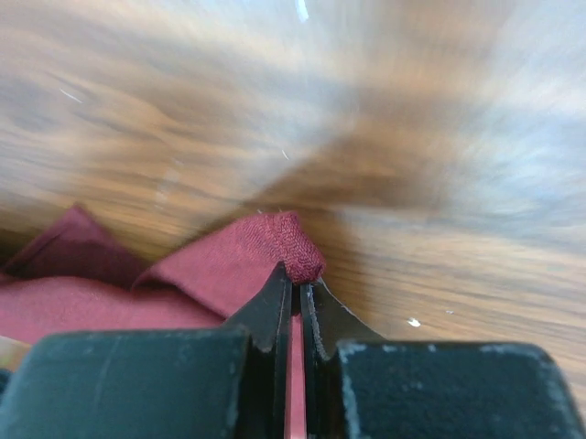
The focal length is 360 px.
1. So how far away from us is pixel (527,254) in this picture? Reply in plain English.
The distance from the camera to pixel (527,254) comes out to 16.3 cm.
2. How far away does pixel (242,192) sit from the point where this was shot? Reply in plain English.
The z-distance from the camera to pixel (242,192) is 19.3 cm.
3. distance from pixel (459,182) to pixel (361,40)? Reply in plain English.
The 3D distance between pixel (459,182) and pixel (361,40) comes to 7.2 cm.
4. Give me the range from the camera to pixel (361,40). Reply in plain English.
Pixel (361,40) lies at roughly 13.7 cm from the camera.
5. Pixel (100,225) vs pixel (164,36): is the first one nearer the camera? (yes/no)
no
